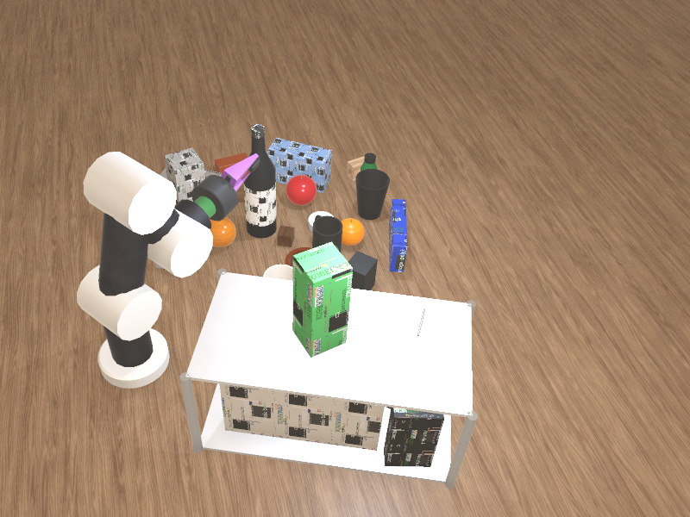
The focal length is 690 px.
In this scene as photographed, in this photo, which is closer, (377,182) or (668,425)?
(668,425)

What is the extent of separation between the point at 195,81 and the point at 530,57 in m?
1.180

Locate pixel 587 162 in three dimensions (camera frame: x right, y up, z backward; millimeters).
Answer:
(713, 283, -2036)

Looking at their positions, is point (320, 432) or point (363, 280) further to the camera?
point (363, 280)

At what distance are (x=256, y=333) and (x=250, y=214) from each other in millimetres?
524

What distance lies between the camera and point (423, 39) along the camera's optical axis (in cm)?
252.6

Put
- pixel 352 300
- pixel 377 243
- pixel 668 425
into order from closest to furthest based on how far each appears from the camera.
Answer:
pixel 352 300 < pixel 668 425 < pixel 377 243

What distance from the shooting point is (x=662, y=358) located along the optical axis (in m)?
1.527

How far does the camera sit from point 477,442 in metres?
1.351

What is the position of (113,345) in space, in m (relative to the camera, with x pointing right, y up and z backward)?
(-0.451, -0.170, -1.349)

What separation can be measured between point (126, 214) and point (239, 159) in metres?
0.784

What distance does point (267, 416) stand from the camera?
1.279m

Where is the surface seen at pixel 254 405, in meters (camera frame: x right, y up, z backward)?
(-0.165, -0.267, -1.258)

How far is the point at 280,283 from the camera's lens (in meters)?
1.309

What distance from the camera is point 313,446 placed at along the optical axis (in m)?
1.316

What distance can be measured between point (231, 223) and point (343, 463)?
0.659 meters

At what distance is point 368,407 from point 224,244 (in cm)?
63.1

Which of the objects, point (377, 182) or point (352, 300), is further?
point (377, 182)

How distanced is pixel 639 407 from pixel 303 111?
1278mm

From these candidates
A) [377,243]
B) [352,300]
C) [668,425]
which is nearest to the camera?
[352,300]

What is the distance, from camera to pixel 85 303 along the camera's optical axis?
50.50 inches

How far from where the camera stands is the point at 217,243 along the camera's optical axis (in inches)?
65.33

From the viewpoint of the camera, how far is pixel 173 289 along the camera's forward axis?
1591mm
